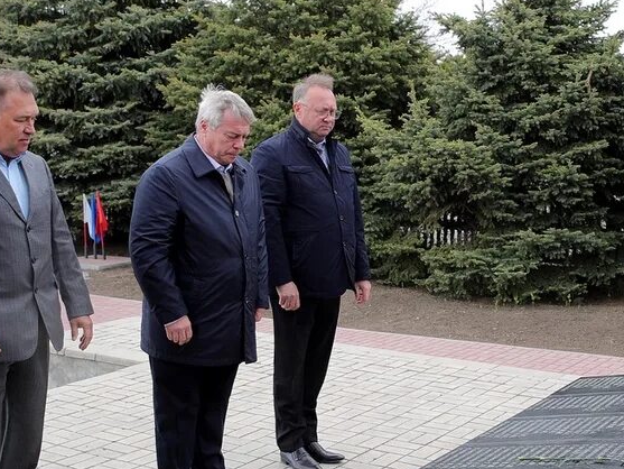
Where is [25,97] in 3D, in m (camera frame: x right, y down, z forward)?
(-1.05, -0.51, 3.73)

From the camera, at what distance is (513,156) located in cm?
1132

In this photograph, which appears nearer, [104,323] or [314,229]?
[314,229]

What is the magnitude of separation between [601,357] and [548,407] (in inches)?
127

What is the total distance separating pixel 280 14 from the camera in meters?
14.2

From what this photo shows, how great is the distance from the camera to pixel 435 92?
39.6 feet

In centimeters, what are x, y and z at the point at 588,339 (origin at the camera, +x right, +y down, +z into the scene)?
(290, 110, 967)

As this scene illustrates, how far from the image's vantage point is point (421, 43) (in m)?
14.9

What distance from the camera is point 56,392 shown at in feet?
22.8

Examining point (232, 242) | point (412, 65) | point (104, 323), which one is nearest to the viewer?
point (232, 242)

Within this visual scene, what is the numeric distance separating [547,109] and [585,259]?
1.95 meters

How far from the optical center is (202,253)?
4242mm

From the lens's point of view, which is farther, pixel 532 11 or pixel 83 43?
pixel 83 43

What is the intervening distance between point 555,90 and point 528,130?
617 mm

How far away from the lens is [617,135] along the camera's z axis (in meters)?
11.3

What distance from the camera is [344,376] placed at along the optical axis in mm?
7368

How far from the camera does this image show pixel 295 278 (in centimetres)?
494

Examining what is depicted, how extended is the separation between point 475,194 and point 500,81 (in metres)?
1.48

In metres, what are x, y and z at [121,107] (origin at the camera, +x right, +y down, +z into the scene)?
(-3.09, -2.09, 16.33)

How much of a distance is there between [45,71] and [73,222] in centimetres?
277

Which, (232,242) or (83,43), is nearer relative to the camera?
(232,242)

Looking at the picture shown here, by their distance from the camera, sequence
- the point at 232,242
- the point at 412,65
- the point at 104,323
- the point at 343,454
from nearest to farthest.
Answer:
the point at 232,242 < the point at 343,454 < the point at 104,323 < the point at 412,65

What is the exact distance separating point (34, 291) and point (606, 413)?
110 inches
